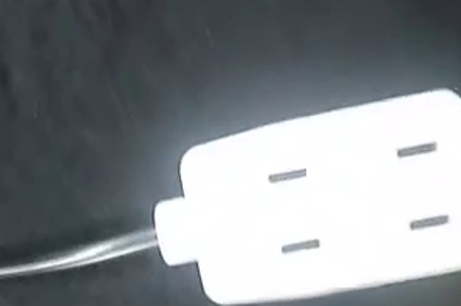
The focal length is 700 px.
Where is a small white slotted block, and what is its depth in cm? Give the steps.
Location: (345, 200)
Opposite edges: (302, 118), (334, 290)
Apparent span = √((334 − 302)² + (290 − 118)²) = 175 px
True span ≈ 3.0 cm
Distance = focal length × true span ÷ apparent span = 700 × 3.0 ÷ 175 = 12.0 cm
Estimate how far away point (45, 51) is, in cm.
13.8
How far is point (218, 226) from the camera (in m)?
0.122
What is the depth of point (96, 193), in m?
0.139
